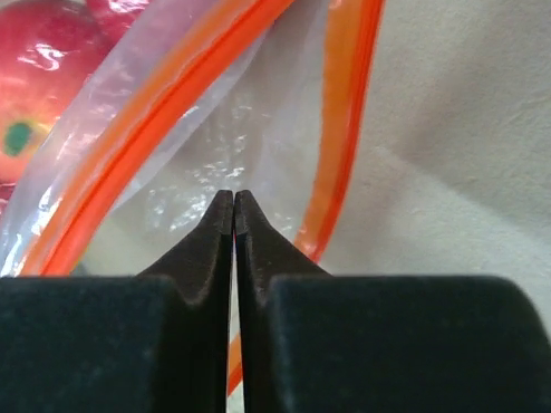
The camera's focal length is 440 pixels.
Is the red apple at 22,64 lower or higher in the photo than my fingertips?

higher

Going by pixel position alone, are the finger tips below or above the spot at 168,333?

above

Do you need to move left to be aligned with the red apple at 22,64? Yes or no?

yes

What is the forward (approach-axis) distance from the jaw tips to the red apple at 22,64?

0.040 m

